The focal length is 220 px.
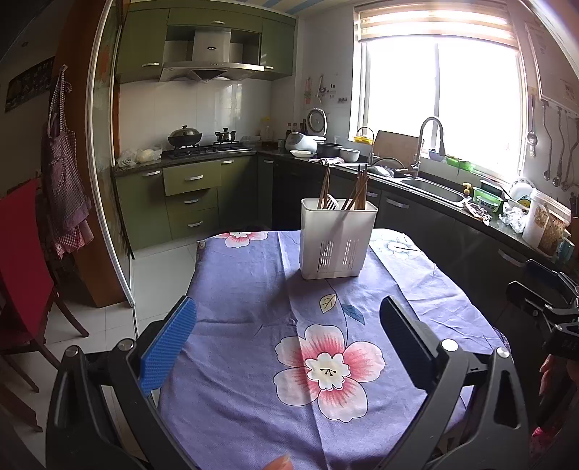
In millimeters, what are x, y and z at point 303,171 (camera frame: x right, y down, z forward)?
(109, -458, 1503)

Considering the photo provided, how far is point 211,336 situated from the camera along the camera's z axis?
0.322 meters

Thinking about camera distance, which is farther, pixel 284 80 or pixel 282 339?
pixel 284 80

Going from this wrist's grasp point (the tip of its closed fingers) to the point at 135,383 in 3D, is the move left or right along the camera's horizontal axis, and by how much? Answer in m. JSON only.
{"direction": "left", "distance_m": 0.048}

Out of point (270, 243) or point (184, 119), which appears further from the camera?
point (184, 119)

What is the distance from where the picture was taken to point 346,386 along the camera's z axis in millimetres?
251

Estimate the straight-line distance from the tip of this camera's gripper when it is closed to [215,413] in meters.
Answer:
0.223

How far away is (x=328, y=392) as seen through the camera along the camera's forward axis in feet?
0.800

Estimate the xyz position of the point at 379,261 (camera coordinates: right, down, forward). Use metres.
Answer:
(0.232, 0.064, 0.531)

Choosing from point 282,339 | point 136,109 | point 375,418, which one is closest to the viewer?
point 375,418

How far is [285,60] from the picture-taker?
1807 millimetres

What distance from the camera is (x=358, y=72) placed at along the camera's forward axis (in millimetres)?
1491

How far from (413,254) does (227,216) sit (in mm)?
1786

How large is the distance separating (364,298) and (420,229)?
69.5 cm

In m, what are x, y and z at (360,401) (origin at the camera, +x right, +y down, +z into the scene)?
(0.097, 0.221, 0.227)

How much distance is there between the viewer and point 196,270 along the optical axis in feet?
1.574

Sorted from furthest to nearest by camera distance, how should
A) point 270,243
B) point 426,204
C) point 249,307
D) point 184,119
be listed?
1. point 184,119
2. point 426,204
3. point 270,243
4. point 249,307

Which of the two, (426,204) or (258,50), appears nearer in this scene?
(426,204)

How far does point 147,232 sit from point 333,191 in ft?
5.066

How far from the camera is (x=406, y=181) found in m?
1.152

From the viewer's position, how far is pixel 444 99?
1.060 meters

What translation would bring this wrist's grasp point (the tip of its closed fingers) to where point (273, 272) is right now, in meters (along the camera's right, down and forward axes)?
(-0.032, 0.044, 0.352)

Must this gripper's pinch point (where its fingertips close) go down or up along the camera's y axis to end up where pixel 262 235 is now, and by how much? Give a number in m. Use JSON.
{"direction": "up", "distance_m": 0.040}

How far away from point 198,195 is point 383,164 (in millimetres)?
1500

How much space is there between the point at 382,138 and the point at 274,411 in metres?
1.770

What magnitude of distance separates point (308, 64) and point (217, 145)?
128.7 cm

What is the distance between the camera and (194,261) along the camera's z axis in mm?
1730
